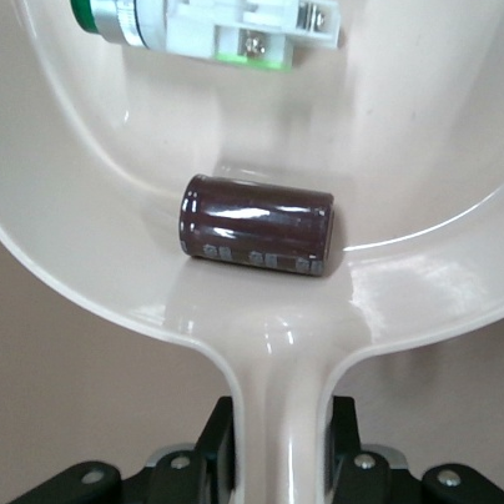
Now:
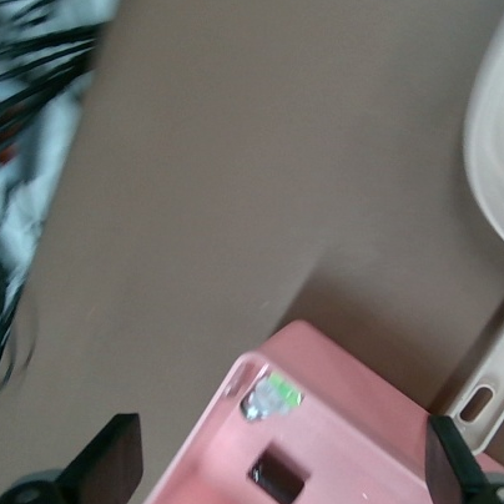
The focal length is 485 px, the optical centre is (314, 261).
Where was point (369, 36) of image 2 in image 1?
[110, 340]
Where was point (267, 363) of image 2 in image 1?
out of view
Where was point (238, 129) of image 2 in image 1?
[18, 456]
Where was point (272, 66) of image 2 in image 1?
[30, 387]
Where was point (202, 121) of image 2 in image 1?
out of view
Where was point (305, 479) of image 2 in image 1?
out of view
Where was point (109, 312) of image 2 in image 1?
out of view
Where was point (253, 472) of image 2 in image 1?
out of view
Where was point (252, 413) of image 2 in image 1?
out of view
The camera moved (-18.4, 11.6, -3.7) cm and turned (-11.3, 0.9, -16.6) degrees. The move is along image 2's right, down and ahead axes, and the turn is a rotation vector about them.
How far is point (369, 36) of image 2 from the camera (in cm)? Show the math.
Match in image 1: (110, 340)
Lens distortion: small
With the camera's turn undone = (110, 340) rotated by (11.3, -0.9, 16.6) degrees = (101, 182)
Disparity in x = 101 − 369 = -268 px
Pixels from centre = 101 − 314 = -213 px
Depth = (focal length × move right − pixels from centre × move ahead) / disparity = (485 × (-18.4) − (-213) × (-3.7)) / (-268) = (-8924 − 788.1) / (-268) = -9712.1 / (-268) = 36.2 cm
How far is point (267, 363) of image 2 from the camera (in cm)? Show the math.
Match in image 1: out of view, so can't triangulate
Depth ≈ 33.6 cm
